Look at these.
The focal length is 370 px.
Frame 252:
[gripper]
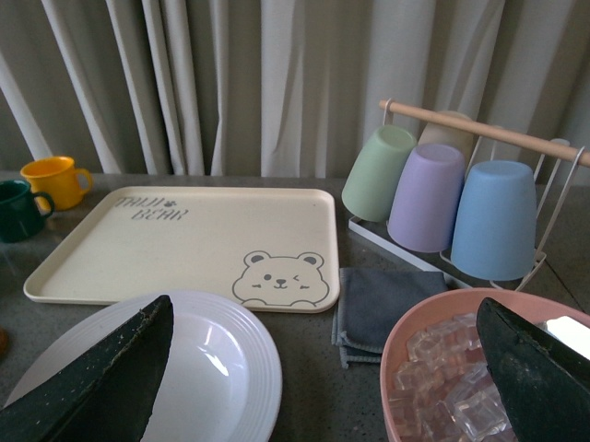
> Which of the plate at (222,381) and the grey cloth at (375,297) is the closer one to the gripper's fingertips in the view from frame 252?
plate
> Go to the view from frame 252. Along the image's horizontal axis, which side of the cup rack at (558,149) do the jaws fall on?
left
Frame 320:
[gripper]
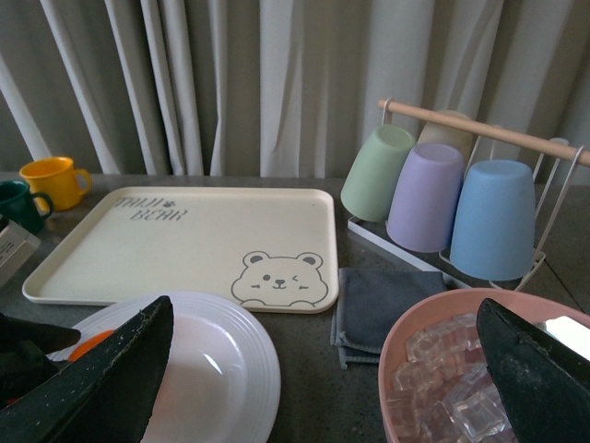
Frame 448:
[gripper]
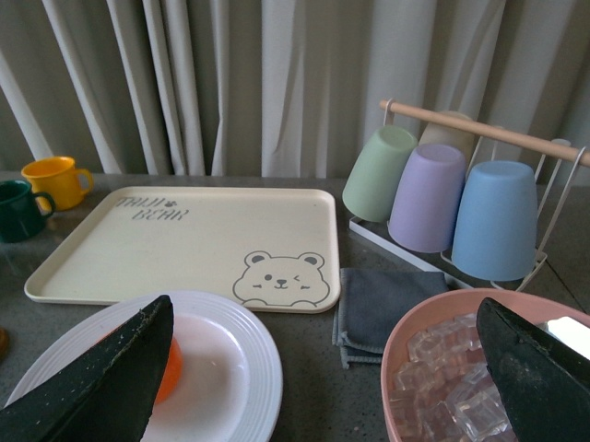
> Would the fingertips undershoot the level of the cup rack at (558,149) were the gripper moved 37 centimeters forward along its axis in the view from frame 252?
Nope
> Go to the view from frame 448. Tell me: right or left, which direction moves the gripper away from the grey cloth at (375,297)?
left
